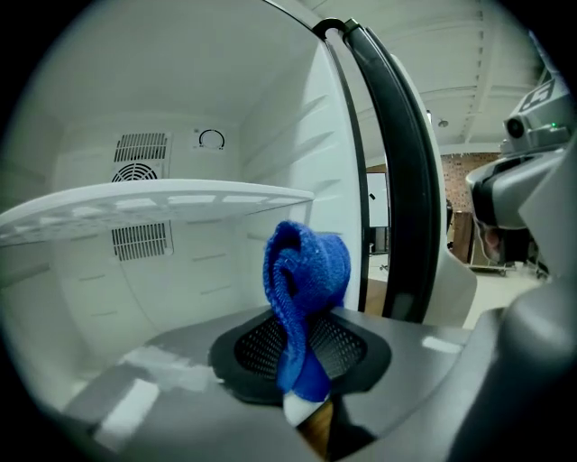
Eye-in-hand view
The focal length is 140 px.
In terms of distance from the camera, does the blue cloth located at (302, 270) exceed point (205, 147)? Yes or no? No.
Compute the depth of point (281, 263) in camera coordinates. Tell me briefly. Roughly 0.094 m from the viewpoint.
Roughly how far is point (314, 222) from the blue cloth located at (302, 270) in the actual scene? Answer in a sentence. My estimate is 0.047 m.
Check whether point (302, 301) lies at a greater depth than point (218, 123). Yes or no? No.
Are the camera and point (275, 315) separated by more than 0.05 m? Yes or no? Yes.
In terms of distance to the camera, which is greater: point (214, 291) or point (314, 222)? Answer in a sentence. I'd go with point (214, 291).
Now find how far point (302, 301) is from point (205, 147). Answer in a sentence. I'd say 0.273 m.
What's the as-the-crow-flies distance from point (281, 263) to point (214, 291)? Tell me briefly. About 0.195 m.
